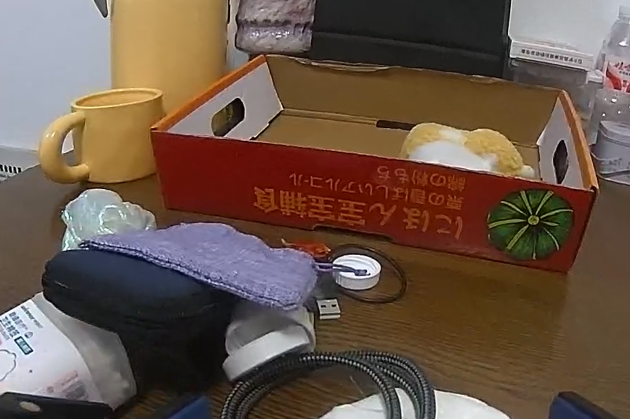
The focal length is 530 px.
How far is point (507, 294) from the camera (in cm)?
33.6
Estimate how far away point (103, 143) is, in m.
0.435
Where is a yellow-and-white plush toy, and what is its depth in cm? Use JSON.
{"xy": [432, 144], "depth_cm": 39.0}
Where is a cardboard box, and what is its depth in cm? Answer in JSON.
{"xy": [330, 172], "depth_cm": 35.7}
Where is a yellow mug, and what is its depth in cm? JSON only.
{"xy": [109, 124], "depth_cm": 42.8}
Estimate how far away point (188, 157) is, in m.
0.373
